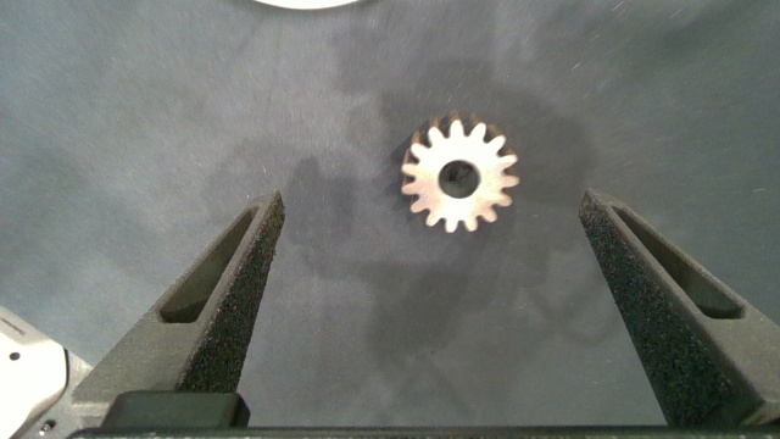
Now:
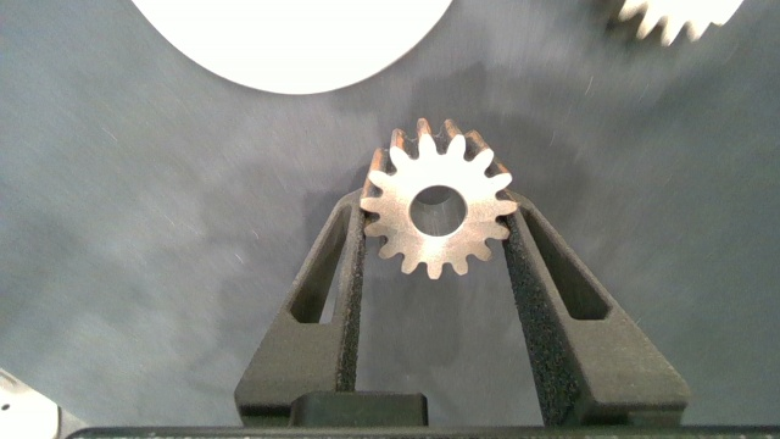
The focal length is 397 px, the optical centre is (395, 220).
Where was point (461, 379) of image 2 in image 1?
[471, 325]
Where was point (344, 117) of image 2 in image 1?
[359, 42]
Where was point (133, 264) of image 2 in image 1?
[139, 200]
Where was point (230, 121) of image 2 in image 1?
[240, 45]
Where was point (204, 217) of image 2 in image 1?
[211, 151]
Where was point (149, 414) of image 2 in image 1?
hidden
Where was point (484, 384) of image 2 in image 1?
[494, 331]
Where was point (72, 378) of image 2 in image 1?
[79, 320]
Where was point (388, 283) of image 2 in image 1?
[400, 222]
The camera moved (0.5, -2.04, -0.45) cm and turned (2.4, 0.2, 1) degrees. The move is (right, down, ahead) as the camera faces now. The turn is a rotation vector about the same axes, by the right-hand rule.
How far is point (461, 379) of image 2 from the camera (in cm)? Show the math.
Same point in image 1: (471, 325)
Lens distortion: small
Without the rotation = (471, 325) rotated by (-2.4, -0.2, -1) degrees = (472, 342)
Parallax in y = 342 - 379 = -37 px
Pixels from centre = 342 - 220 = 122 px
Depth = (focal length * move down - pixels from centre * move ahead) / parallax = (397 * (-2.04) - 122 * (-0.45)) / (-37) = (-809.88 - (-54.9)) / (-37) = -754.98 / (-37) = 20.4 cm
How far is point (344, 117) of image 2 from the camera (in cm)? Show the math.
Same point in image 1: (359, 42)
Lens distortion: small
Without the rotation = (359, 42) rotated by (-2.4, -0.2, -1) degrees = (355, 62)
Parallax in y = 62 - 117 = -55 px
Pixels from centre = 62 - 220 = -158 px
Depth = (focal length * move down - pixels from centre * move ahead) / parallax = (397 * (-2.04) - (-158) * (-0.45)) / (-55) = (-809.88 - 71.1) / (-55) = -880.98 / (-55) = 16.0 cm
